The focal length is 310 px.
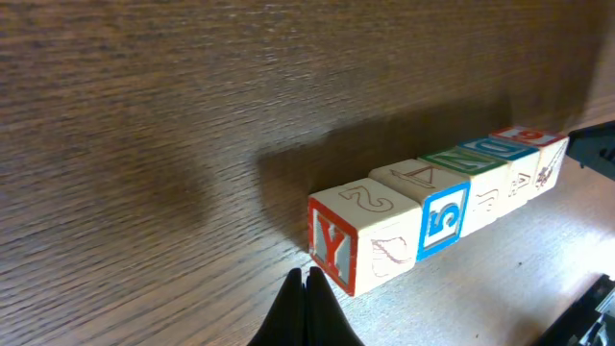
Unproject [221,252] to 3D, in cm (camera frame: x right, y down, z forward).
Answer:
(-3.1, 2.8, 11.1)

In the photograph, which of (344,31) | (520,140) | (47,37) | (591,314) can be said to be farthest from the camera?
(591,314)

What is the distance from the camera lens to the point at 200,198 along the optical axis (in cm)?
10.1

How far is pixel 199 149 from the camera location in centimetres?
9.5

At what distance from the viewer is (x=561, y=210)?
0.296 m

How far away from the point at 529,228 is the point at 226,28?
292 millimetres

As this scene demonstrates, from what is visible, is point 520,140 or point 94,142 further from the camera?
point 520,140

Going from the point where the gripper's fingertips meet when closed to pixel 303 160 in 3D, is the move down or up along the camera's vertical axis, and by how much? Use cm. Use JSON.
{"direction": "up", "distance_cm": 3.9}

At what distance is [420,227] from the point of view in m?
0.116

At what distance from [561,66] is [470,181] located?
146 mm

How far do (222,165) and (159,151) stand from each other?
0.019 metres

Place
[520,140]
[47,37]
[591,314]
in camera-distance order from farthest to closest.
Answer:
[591,314] → [520,140] → [47,37]

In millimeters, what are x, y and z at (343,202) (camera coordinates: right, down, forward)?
(13, 10, 115)

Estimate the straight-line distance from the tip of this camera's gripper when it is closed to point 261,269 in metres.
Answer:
0.034

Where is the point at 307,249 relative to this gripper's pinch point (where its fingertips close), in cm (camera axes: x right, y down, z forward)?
(0.0, -0.2, 3.8)

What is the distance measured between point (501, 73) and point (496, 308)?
8.86 inches

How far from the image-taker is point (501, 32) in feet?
0.516

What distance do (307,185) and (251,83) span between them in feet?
0.148

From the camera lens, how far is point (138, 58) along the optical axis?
0.080 m

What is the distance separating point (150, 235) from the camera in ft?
0.315

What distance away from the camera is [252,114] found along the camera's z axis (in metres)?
0.101

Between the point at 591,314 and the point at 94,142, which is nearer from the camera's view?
the point at 94,142

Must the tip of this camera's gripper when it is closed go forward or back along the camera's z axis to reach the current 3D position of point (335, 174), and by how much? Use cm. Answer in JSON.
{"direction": "forward", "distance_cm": 3.3}

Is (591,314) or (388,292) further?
(591,314)

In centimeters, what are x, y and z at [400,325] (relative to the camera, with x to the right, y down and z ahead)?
(5.9, 9.7, 19.8)

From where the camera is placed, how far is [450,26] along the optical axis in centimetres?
13.6

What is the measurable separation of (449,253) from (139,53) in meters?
0.200
